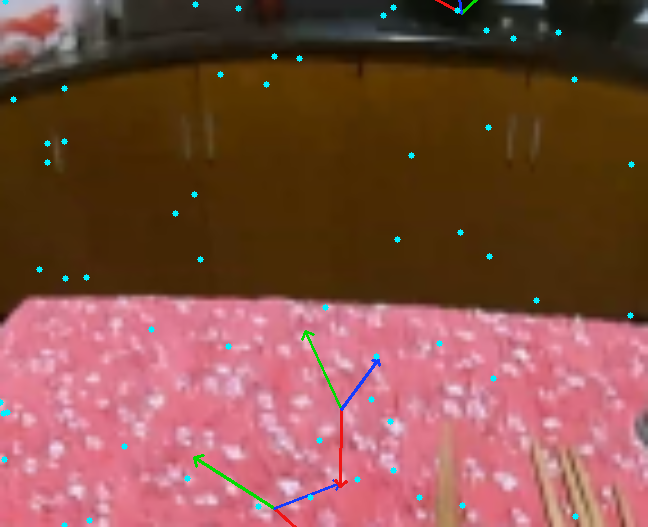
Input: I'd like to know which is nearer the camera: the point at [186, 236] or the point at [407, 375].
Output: The point at [407, 375].
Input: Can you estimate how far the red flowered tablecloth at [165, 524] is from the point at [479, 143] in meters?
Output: 1.22 meters.
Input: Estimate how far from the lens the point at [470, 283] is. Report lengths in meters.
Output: 1.48 meters.
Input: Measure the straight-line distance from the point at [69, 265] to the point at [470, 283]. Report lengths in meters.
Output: 1.11 meters.
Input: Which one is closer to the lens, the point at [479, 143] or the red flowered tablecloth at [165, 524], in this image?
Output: The red flowered tablecloth at [165, 524].
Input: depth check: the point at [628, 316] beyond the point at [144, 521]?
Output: Yes.
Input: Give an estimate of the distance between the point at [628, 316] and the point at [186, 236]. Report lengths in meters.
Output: 1.21 meters.
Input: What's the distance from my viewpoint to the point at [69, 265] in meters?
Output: 1.58 meters.
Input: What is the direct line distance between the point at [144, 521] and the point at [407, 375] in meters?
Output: 0.18 meters.
